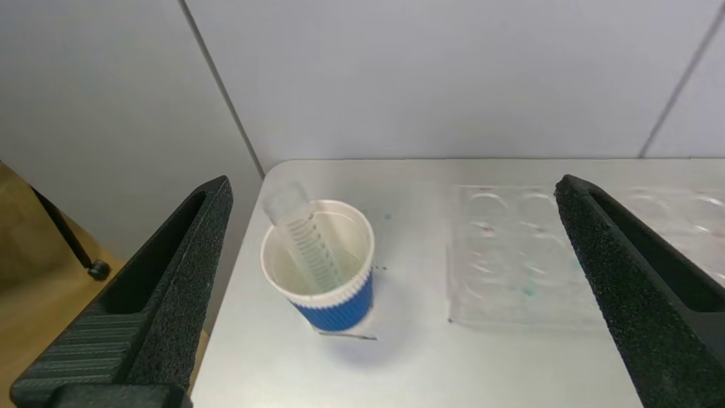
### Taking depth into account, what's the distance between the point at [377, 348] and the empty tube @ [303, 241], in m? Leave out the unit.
0.109

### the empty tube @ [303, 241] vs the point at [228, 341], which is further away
point at [228, 341]

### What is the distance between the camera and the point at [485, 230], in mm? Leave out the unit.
354

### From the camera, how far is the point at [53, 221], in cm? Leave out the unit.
149.9

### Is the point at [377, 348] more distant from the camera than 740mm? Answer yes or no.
no

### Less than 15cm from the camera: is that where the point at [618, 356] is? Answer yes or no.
no

